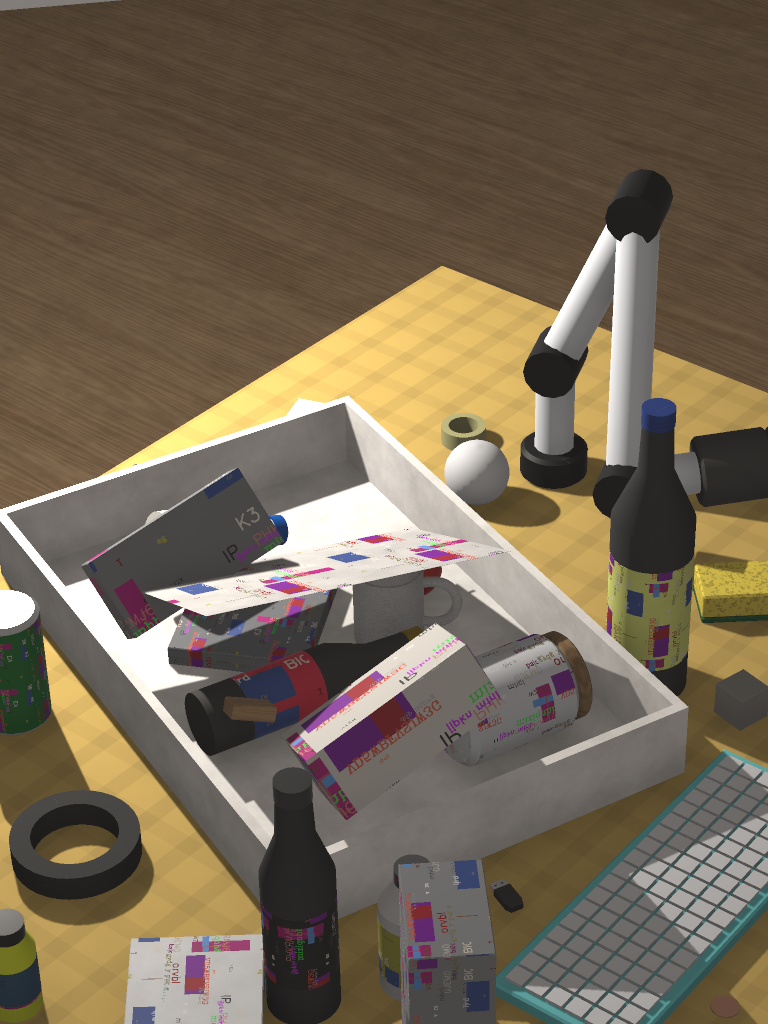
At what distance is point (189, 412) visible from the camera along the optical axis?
4081mm

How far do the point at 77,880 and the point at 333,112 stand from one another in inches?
121.41

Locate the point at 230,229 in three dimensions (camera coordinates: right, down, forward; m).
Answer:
(-0.281, -0.517, 4.588)

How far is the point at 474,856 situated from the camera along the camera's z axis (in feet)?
7.014

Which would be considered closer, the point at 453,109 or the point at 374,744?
the point at 374,744

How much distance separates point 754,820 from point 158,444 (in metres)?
0.842

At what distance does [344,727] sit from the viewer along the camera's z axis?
82.07 inches

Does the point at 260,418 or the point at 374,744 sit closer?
the point at 374,744

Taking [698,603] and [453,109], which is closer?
[698,603]

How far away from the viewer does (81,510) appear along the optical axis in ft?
8.192

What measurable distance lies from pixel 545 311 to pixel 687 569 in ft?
2.370

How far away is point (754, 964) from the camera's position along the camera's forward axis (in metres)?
2.035

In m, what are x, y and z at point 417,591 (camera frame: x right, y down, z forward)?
(0.031, 0.074, 2.344)

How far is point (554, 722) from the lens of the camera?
2227 mm

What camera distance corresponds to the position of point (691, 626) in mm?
2404

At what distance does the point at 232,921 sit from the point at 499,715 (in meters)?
0.298

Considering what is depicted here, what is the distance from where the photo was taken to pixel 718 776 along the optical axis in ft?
7.215
